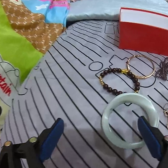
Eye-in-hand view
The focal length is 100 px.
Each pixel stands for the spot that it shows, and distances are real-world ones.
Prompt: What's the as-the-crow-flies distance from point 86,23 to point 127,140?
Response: 0.381 metres

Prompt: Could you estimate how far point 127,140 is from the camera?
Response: 0.104 metres

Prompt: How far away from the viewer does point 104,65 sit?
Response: 0.182 metres

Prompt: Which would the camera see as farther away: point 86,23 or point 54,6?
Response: point 54,6

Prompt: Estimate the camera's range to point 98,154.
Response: 0.102 metres

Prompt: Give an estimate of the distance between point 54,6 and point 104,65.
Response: 0.465 metres

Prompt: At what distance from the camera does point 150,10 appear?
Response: 0.326 metres

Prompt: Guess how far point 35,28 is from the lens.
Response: 0.321 metres

